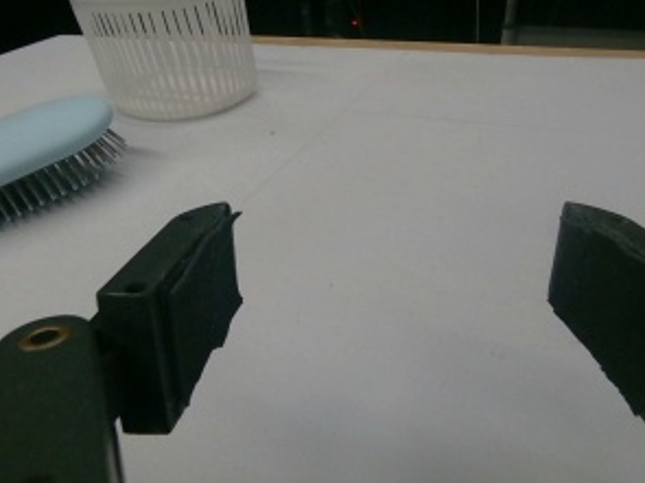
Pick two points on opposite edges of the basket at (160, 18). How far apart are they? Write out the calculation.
True span ≈ 11.7 cm
Opposite edges: (96, 63), (245, 12)
Apparent span = sqrt((245 - 96)^2 + (63 - 12)^2) = 157 px
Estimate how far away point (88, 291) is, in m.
0.21
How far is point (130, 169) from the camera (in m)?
0.30
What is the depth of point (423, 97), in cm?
36.5
